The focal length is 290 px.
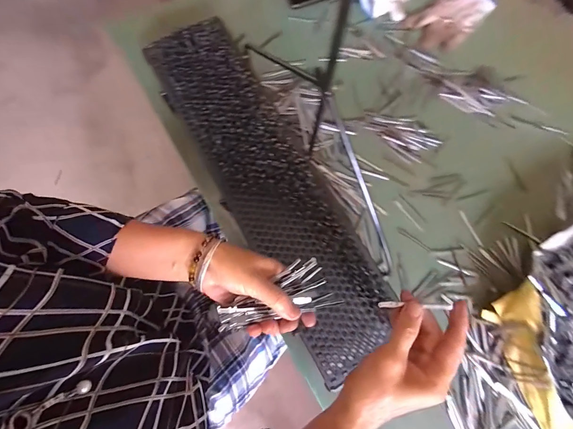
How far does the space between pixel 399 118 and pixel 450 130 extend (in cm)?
9.7

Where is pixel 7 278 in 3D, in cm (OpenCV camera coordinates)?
(-20.0, 4.6, 20.5)

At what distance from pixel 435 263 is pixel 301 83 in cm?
40.9

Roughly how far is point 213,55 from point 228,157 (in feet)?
0.60

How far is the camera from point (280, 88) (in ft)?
1.80

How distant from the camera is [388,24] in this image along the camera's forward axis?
1.950 ft

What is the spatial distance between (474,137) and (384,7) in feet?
1.06

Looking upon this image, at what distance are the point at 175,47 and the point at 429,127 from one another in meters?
0.47

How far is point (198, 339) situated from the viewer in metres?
0.43

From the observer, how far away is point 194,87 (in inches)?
17.89

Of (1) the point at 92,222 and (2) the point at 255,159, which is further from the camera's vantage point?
(2) the point at 255,159

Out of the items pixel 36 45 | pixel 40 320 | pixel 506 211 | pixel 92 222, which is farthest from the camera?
pixel 36 45

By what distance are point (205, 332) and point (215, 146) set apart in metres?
0.30

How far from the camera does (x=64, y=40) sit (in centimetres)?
139.8

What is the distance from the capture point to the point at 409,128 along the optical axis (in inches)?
21.27

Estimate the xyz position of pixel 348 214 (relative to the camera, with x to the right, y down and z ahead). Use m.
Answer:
(0.105, 0.001, 0.493)

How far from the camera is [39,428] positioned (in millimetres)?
188

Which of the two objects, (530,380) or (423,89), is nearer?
(530,380)

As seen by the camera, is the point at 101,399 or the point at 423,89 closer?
the point at 101,399

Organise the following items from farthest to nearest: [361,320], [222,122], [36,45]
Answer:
[36,45]
[222,122]
[361,320]

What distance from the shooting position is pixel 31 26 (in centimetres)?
144.3

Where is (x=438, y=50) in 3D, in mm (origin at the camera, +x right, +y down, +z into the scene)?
(309, -334, 584)

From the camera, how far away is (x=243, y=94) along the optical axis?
452mm
